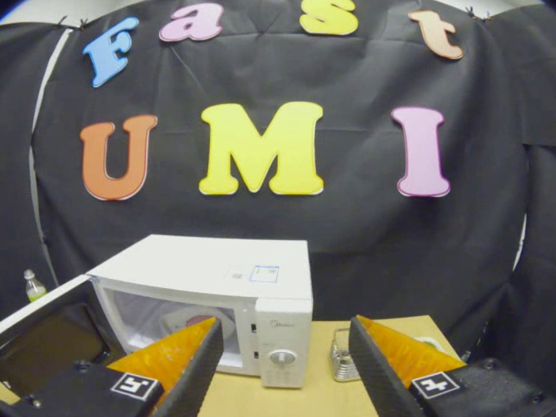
**Question:** Report the depth value at the microwave at (242, 290). [centimetres]
**Answer:** 36.1 cm or so.

**Question:** Report the depth value at pixel (330, 229). [centimetres]
**Answer:** 69.7 cm or so.

**Question:** Report the depth value at pixel (256, 74). [centimetres]
**Answer:** 65.8 cm or so.

